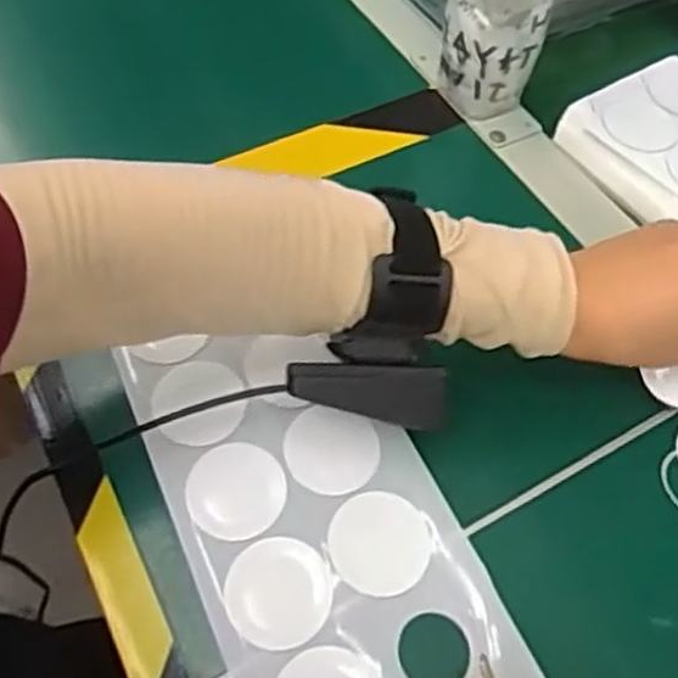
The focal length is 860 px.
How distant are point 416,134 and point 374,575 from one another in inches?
10.49

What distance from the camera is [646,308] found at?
36.4 centimetres

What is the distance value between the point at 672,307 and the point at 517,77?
20.9 cm

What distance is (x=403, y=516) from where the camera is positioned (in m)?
0.39

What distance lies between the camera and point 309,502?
39.1cm

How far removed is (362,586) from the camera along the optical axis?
375mm

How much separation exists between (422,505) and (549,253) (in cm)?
12.3

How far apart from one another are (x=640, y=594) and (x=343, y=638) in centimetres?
13.5

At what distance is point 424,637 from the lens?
36.7cm

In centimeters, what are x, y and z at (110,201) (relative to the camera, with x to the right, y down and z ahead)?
(-8.3, -5.1, 30.8)

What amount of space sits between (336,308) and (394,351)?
0.04m

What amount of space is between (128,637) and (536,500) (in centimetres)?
18.2

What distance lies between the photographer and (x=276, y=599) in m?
0.37

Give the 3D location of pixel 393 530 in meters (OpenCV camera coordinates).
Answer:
(0.024, 0.079, 0.387)

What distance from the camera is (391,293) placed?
0.35m

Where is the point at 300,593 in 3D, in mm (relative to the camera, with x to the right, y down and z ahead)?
(-16, 101, 372)

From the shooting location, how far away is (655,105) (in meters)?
0.51

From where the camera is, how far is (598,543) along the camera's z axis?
40.6cm
